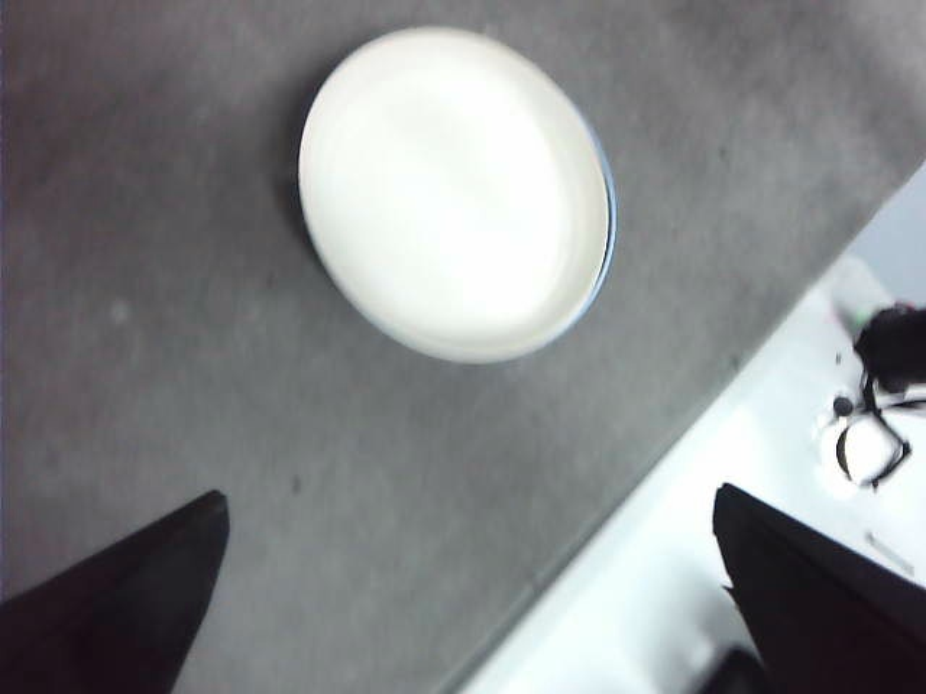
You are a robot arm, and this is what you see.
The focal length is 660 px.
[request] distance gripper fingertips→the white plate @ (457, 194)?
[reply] About 0.325 m.
